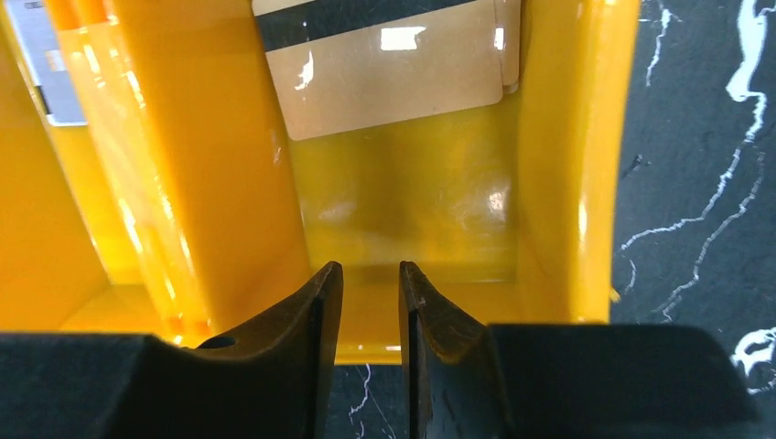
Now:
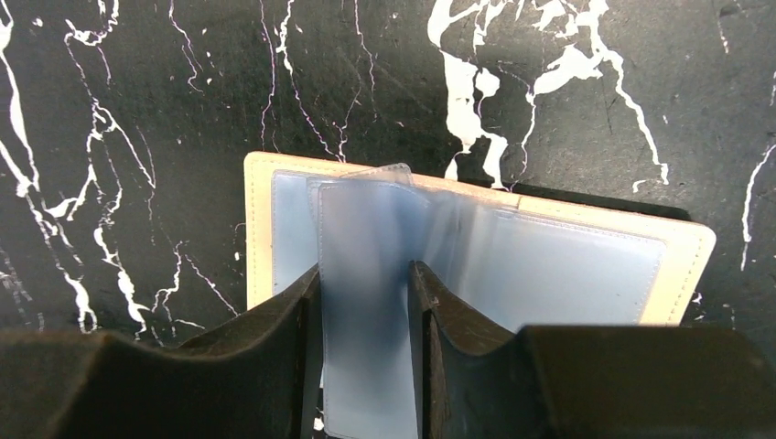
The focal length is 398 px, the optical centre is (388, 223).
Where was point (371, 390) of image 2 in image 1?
out of view
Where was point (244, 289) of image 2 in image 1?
out of view
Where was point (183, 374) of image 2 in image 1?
on the gripper
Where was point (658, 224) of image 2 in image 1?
out of view
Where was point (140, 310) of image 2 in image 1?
out of view
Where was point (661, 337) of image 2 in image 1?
on the gripper
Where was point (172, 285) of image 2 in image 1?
out of view
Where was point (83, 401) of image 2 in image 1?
on the gripper
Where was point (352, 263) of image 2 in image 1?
out of view
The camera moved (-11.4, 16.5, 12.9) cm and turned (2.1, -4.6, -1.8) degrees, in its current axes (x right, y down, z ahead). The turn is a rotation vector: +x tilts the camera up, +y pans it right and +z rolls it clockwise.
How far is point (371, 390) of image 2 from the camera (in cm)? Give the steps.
Same point in image 1: out of view, so can't triangulate
Depth by eye ≈ 16.3 cm
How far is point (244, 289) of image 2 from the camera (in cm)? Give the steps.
Same point in image 1: out of view, so can't triangulate
Depth by eye ≈ 17.9 cm
